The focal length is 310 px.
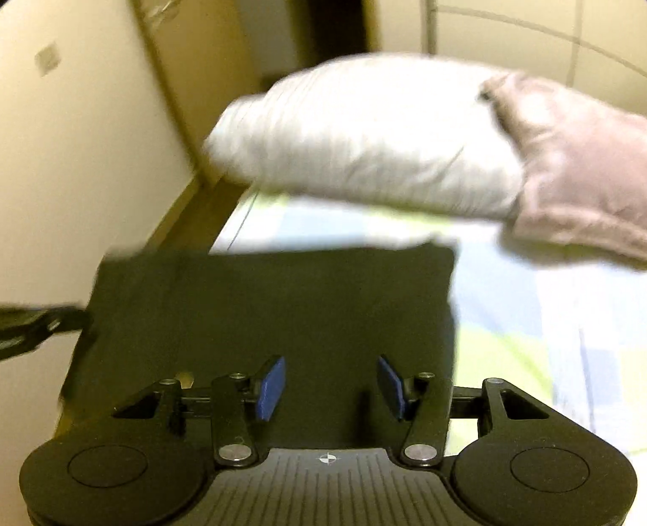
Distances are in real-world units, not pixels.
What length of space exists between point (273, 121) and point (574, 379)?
0.574 meters

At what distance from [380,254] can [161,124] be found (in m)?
1.480

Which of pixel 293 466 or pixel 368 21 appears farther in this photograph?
pixel 368 21

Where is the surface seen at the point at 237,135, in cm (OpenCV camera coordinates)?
(-14.4, -21.6, 49.1)

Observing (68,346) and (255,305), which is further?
(68,346)

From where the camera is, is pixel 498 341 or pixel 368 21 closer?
pixel 498 341

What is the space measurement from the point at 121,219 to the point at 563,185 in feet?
4.697

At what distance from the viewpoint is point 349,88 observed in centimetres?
54.6

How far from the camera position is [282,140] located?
18.82 inches

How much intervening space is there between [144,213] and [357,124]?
1180 mm

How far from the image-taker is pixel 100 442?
0.048 meters

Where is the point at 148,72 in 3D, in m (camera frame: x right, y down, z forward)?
(-0.800, -0.895, 1.101)

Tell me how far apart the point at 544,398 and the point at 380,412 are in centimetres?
25.3

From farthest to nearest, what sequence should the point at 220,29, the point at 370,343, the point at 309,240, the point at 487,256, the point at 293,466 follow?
the point at 220,29 → the point at 309,240 → the point at 487,256 → the point at 370,343 → the point at 293,466

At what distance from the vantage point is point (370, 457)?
5.5 centimetres

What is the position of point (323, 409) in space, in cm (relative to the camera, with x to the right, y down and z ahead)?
(0.0, 8.5, 17.1)

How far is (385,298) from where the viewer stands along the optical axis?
219mm

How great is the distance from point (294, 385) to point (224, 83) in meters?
1.838

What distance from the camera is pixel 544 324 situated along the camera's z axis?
1.080ft

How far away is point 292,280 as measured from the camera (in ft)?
0.756

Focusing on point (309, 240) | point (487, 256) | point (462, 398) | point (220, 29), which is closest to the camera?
point (462, 398)

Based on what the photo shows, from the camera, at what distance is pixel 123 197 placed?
1133mm

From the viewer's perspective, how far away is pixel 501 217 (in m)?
0.450
